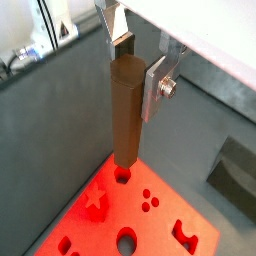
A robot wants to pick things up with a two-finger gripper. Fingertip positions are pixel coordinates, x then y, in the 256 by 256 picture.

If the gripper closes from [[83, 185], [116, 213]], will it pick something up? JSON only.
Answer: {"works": true}

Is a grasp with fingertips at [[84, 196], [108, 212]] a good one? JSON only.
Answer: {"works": true}

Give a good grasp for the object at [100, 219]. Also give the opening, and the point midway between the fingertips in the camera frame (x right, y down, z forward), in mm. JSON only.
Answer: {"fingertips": [[81, 214], [111, 194]], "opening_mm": 57, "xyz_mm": [-49, 100, 276]}

